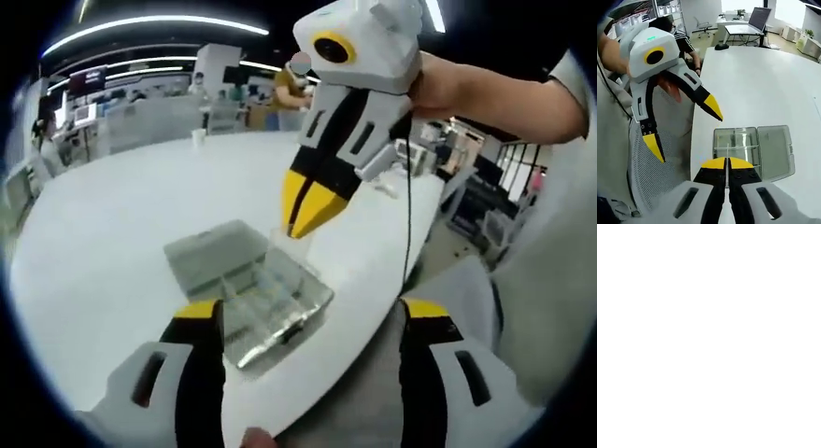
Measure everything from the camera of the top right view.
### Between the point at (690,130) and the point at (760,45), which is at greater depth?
The point at (760,45)

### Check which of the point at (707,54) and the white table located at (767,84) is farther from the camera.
The point at (707,54)

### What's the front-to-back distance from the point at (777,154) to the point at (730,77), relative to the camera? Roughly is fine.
Approx. 20 centimetres

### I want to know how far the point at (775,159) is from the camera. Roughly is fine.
Approx. 21 centimetres

